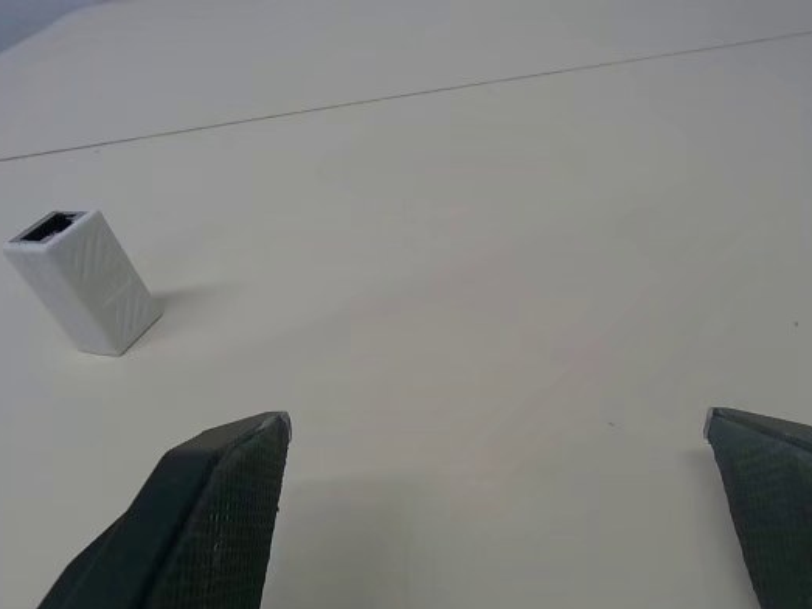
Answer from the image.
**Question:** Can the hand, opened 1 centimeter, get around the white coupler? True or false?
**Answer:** False.

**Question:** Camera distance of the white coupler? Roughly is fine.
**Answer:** 16 centimeters.

